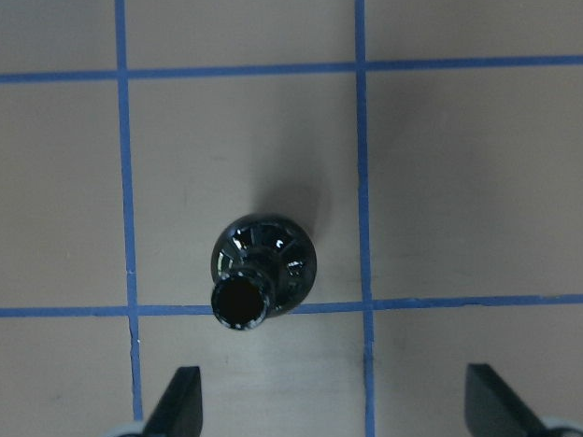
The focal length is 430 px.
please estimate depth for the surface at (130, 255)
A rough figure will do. Close to 45 cm.
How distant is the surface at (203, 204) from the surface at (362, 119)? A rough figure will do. Somewhere around 18 cm.
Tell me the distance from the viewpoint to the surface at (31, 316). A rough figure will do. I'd say 45 cm.
